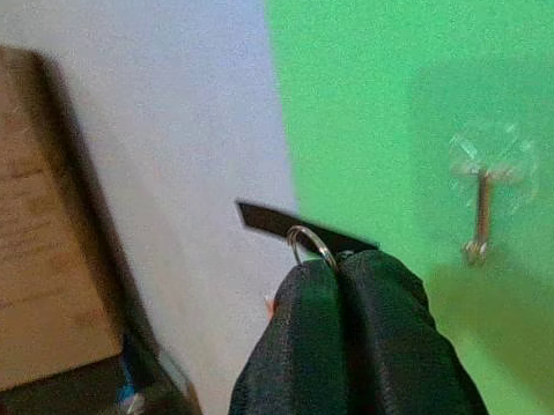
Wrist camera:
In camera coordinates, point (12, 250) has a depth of 54.2 centimeters.
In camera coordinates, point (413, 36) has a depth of 12.2 centimeters.
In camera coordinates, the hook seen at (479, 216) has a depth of 12.0 centimeters.
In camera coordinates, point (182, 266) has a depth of 39.9 centimeters.
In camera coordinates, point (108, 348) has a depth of 59.5 centimeters.
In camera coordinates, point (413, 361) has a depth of 6.2 centimeters.
